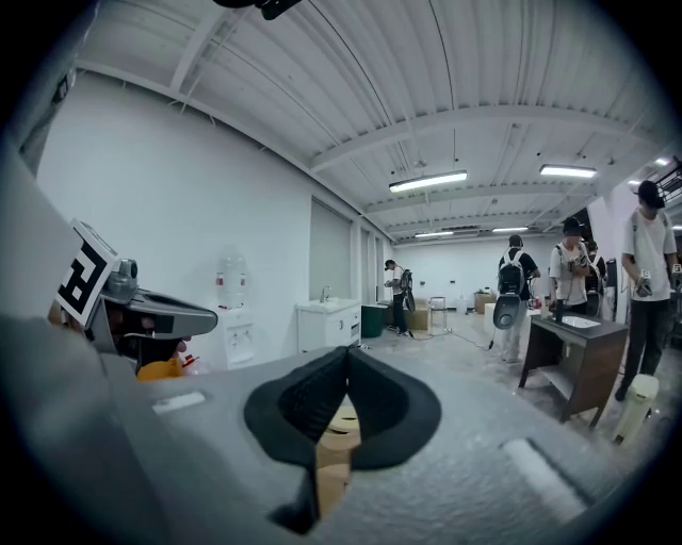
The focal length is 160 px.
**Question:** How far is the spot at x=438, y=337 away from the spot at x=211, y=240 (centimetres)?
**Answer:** 375.3 centimetres

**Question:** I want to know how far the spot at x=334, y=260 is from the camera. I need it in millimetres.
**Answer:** 3081 millimetres

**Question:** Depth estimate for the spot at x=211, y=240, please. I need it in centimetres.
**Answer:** 119.2 centimetres

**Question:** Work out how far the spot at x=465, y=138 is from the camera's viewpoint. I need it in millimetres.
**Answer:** 1477 millimetres

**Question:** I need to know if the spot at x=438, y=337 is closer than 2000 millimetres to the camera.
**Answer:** No

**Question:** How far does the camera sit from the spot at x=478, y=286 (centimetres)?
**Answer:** 427.3 centimetres

